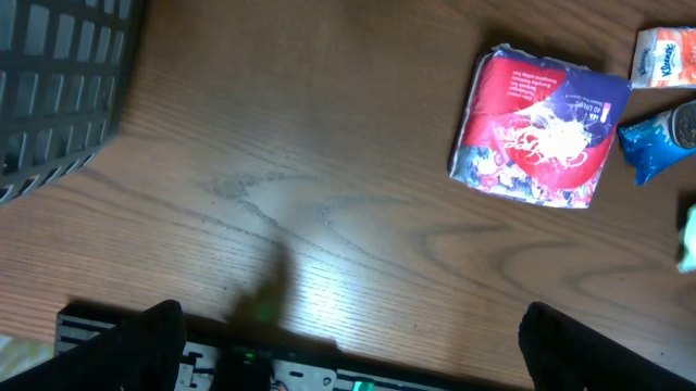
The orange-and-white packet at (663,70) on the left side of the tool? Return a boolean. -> false
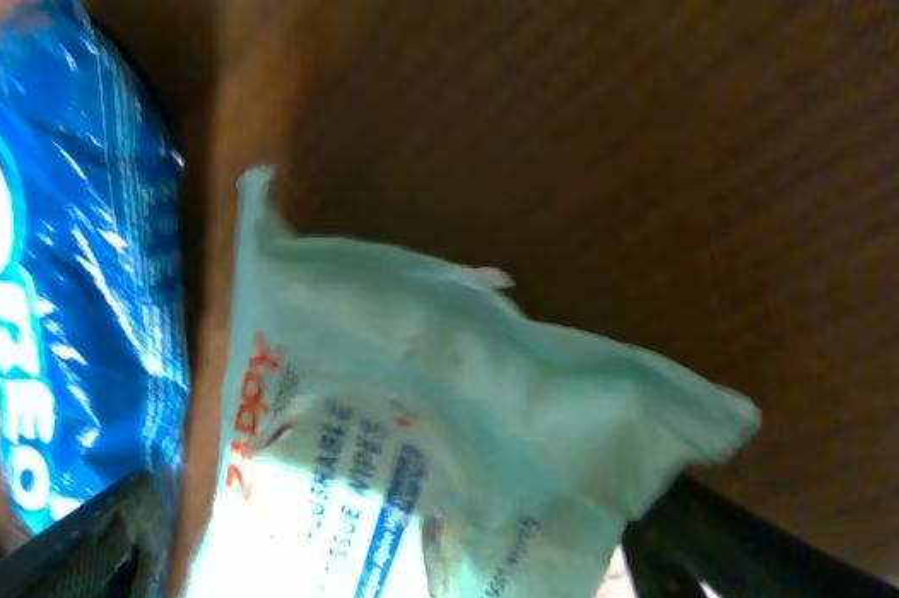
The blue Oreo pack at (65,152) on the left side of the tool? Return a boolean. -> true
